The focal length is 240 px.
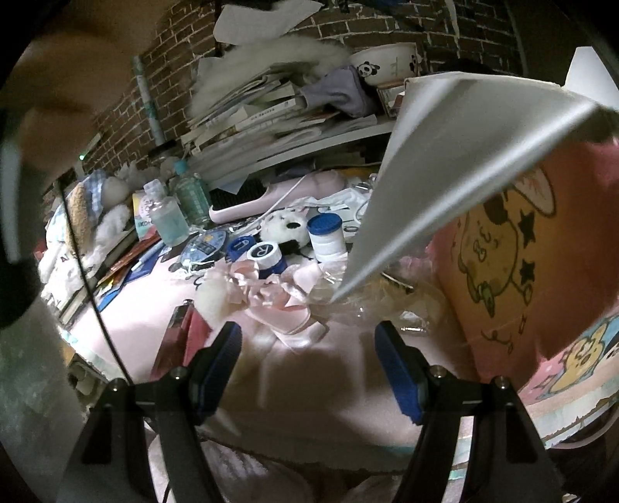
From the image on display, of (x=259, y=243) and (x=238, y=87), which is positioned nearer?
(x=259, y=243)

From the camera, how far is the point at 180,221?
0.317 m

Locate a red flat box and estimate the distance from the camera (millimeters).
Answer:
(182,337), 155 millimeters

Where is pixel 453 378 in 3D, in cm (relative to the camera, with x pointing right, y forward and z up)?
(5.3, 6.7, -4.3)

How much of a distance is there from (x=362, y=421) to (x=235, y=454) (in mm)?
74

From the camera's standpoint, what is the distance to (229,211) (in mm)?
320

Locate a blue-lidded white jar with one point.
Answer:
[326,238]

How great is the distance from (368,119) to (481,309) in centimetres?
27.8

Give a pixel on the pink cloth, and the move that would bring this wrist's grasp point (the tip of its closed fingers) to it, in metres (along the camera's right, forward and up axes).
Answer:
(310,372), offset (-0.001, 0.003, -0.030)

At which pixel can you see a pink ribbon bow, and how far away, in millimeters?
[279,298], 159 millimeters

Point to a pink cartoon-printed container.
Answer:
[526, 255]

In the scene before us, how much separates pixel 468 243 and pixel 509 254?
4.0cm

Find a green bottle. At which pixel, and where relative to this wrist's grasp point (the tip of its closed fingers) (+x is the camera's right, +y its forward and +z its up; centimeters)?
(192,194), offset (-19.4, 21.6, 14.8)

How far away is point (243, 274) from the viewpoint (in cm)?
17.7

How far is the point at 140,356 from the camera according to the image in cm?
16.7

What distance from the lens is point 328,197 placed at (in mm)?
302

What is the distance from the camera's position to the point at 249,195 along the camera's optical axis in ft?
1.039

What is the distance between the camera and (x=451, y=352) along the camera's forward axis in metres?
0.114

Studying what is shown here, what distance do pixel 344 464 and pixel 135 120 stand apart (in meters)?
1.111

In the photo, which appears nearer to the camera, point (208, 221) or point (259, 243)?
point (259, 243)

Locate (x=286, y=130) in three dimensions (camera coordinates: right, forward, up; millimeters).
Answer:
(-33, 308, 193)

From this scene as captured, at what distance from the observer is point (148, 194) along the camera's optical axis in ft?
0.919
